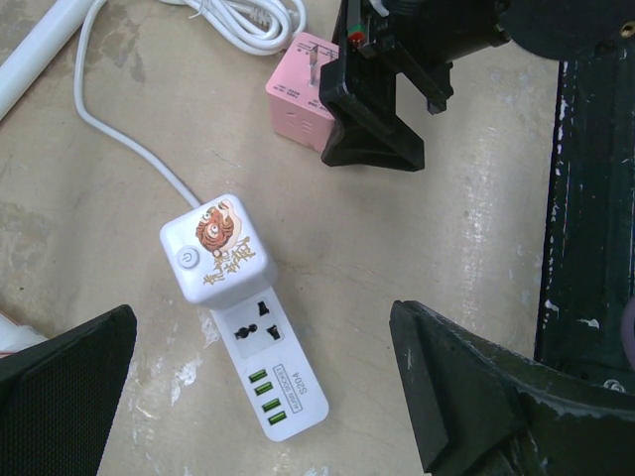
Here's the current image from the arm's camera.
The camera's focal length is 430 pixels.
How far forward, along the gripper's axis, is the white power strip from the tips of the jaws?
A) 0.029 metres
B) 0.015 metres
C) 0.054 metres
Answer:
C
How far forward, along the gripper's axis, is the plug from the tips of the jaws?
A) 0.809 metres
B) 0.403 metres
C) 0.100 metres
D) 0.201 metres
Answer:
D
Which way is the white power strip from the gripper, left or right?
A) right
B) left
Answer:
B
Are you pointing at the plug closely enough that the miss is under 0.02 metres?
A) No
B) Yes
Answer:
A
